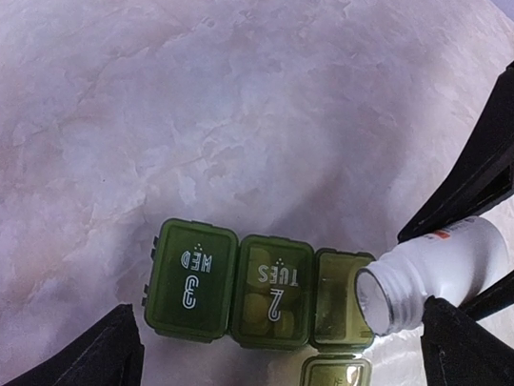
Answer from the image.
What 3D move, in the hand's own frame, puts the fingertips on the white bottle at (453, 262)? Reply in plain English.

Should be 6 centimetres to the right, 1 centimetre up and 1 centimetre forward.

